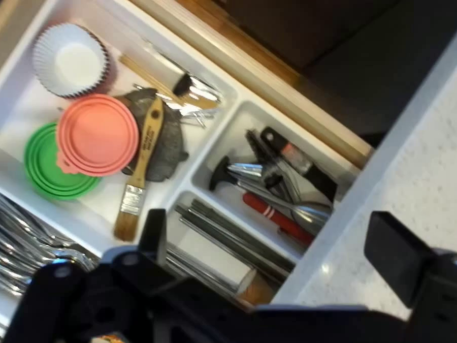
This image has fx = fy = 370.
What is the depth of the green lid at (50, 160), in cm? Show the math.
Actual size ≈ 8.6 cm
Edges: (31, 137), (78, 196)
Size in pixels = √((78 - 31)² + (196 - 137)²) = 75 px
Depth = focal length × actual size / size in pixels = 370 × 8.6 / 75 = 42.4 cm
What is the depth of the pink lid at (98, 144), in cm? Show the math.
Actual size ≈ 9.1 cm
Edges: (98, 94), (98, 176)
Size in pixels = 176 - 94 = 82 px
Depth = focal length × actual size / size in pixels = 370 × 9.1 / 82 = 41.1 cm
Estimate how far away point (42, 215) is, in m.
0.402
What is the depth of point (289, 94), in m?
0.368
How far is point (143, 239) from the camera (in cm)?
13.0
